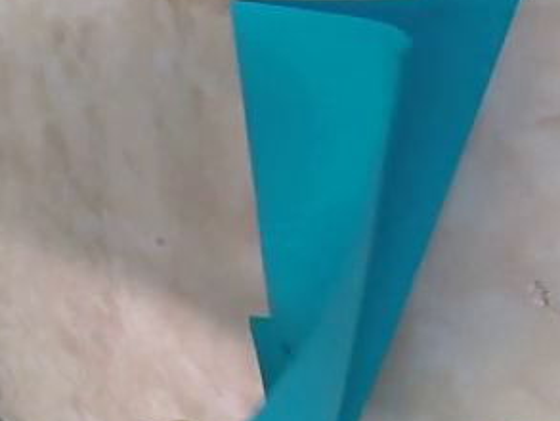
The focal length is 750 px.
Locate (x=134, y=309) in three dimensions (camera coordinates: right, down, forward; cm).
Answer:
(-6.5, 4.4, 34.7)

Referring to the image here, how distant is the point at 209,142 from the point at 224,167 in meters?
0.01

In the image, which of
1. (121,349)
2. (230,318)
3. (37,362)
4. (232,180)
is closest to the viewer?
(232,180)

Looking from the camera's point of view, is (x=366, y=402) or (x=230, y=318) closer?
(x=366, y=402)

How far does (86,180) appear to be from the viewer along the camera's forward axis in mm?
356

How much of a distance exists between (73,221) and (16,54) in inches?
3.55

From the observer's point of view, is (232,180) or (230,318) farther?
(230,318)

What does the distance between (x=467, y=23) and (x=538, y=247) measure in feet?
0.19

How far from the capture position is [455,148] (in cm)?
19.3

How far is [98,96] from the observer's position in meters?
0.33

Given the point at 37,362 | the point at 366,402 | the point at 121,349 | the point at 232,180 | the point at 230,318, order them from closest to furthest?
1. the point at 366,402
2. the point at 232,180
3. the point at 230,318
4. the point at 121,349
5. the point at 37,362

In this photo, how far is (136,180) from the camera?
1.053ft

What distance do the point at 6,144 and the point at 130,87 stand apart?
0.470ft

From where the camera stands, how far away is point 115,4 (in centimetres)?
30.4

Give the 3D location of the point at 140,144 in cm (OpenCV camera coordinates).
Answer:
(-5.7, -2.7, 31.3)

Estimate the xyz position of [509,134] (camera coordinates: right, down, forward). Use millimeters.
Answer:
(56, -19, 182)

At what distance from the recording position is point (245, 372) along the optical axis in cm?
29.1

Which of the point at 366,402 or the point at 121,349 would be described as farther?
the point at 121,349

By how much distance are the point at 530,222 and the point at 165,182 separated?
6.41 inches

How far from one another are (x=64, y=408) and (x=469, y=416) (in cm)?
29.3

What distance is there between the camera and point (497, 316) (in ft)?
0.65

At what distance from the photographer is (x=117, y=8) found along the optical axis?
30.3 centimetres

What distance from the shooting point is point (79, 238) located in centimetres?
37.4
